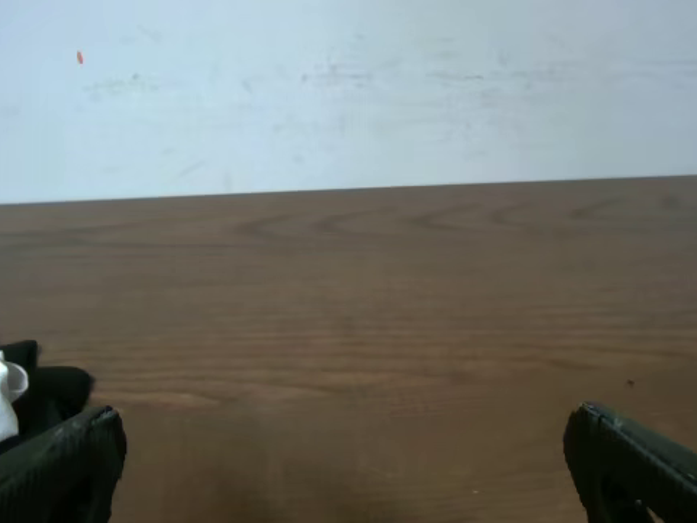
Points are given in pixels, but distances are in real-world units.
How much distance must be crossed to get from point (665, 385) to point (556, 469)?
124 millimetres

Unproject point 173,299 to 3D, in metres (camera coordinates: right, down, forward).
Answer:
(-0.154, 0.034, 0.414)

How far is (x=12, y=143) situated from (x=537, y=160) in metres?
0.65

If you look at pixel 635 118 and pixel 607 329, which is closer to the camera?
pixel 607 329

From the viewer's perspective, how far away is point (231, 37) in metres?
0.51

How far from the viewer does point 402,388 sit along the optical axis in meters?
0.33

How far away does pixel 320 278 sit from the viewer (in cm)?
44.5

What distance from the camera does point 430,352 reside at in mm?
360

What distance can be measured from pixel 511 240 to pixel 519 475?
0.962 feet

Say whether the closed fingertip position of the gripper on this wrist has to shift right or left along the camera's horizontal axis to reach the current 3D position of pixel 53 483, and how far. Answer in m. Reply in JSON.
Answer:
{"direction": "left", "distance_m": 0.045}

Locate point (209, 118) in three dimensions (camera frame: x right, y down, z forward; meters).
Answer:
(-0.161, -0.166, 0.546)

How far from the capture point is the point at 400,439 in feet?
0.96

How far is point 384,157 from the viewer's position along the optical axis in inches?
23.69

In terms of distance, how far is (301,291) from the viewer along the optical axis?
0.43 metres

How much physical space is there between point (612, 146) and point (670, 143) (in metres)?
0.09

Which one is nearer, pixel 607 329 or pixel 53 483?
pixel 53 483

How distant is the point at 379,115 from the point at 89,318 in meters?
0.39

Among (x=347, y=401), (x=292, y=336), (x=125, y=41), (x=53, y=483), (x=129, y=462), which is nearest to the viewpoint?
(x=53, y=483)

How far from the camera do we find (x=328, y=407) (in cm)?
31.3

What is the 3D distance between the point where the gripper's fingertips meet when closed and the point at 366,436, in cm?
21.4

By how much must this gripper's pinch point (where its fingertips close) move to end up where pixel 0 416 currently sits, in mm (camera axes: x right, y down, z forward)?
(-161, 38, 122)

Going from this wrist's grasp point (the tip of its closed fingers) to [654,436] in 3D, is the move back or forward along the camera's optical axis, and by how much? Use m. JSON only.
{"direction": "back", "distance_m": 0.019}

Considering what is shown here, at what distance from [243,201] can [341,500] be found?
0.41 metres

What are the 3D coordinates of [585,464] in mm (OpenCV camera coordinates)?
(45, 39, 89)

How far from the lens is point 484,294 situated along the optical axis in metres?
0.43

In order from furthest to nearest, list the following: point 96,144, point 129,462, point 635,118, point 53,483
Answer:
1. point 635,118
2. point 96,144
3. point 129,462
4. point 53,483

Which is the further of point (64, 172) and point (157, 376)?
point (64, 172)
